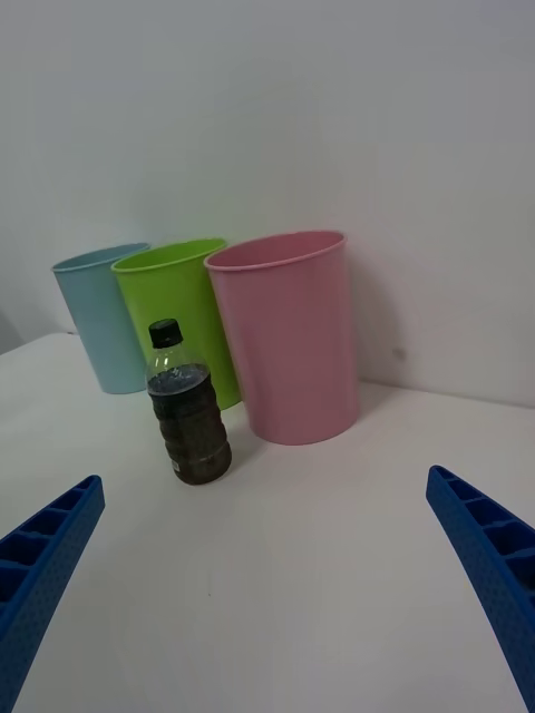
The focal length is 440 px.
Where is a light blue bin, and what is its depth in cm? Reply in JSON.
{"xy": [99, 319], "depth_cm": 67.1}
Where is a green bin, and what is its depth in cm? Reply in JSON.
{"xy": [185, 313], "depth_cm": 55.6}
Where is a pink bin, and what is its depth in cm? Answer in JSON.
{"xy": [290, 334], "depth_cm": 45.9}
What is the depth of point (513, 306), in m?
0.469
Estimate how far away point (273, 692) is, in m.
0.283
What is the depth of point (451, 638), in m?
0.293
